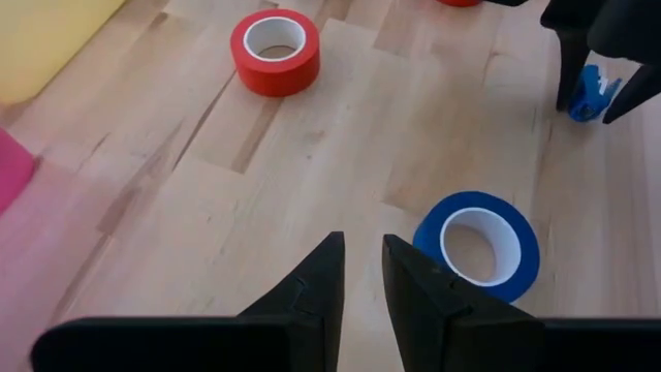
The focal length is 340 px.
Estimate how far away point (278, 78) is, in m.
0.224
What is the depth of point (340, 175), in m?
0.215
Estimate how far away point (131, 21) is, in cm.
26.8
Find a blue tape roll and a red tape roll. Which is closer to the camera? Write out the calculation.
Blue tape roll: at (471, 208), depth ≈ 18.2 cm
Red tape roll: at (276, 27), depth ≈ 24.2 cm
Compare the depths: 18.2 < 24.2
Closer: blue tape roll
